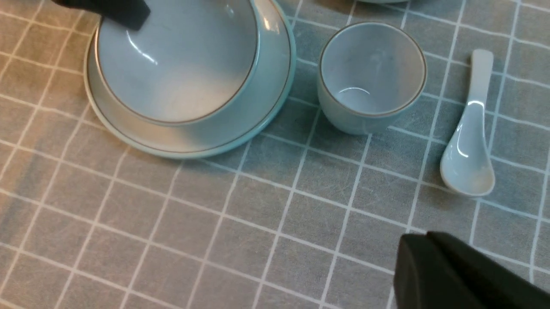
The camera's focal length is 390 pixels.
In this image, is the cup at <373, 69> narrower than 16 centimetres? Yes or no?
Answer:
Yes
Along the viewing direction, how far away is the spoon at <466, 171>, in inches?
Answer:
12 inches
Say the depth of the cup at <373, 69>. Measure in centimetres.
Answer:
32 centimetres
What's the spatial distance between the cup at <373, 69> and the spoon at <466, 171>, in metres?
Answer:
0.11 metres
